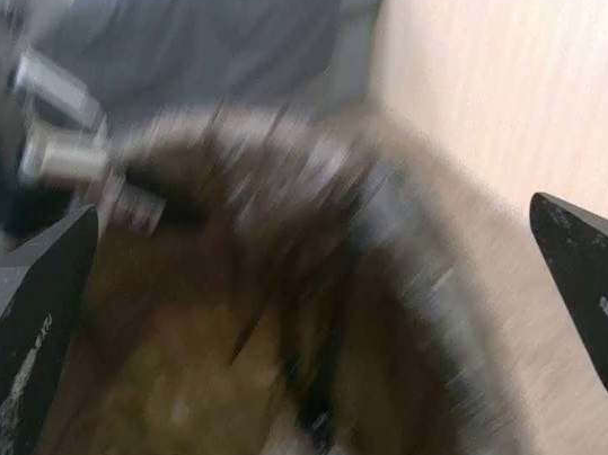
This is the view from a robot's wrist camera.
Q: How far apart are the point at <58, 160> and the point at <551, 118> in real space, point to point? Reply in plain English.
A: My estimate is 84 cm.
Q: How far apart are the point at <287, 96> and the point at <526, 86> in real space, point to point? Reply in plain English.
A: My estimate is 41 cm.
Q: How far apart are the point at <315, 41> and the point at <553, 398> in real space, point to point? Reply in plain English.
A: My estimate is 59 cm.
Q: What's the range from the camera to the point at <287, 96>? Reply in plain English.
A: Close to 103 cm.
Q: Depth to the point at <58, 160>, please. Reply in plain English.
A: About 25 cm from the camera.
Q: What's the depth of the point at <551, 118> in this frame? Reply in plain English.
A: 90 cm from the camera.
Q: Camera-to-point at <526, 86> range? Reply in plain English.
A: 92 cm, roughly.
